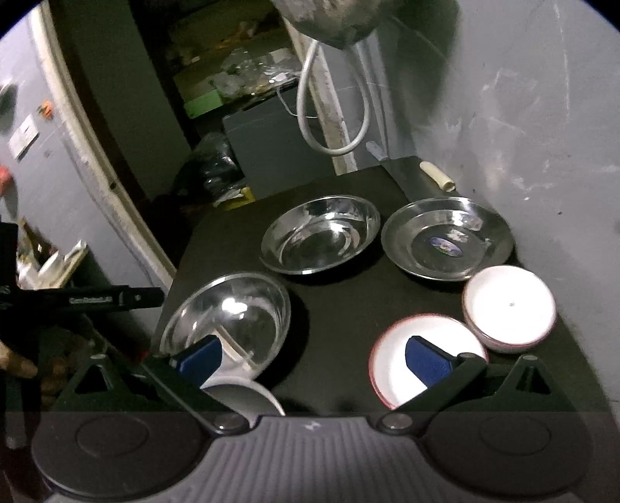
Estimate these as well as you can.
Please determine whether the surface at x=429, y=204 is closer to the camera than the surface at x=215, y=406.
Nope
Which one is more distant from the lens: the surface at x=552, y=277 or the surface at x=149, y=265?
surface at x=149, y=265
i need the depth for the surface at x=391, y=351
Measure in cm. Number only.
21.3
